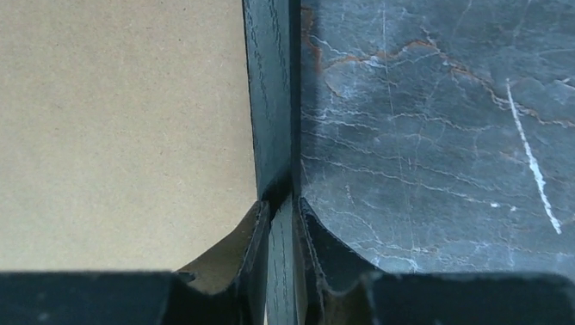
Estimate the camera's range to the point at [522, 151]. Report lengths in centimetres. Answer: Approx. 13.2 centimetres
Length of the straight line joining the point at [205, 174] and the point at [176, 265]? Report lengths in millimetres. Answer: Approx. 65 millimetres
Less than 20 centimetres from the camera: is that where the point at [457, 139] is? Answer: Yes
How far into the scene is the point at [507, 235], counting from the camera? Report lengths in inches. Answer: Approx. 6.0 inches
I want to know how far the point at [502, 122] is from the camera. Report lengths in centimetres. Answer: Approx. 12.8 centimetres
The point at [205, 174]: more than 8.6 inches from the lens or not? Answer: No
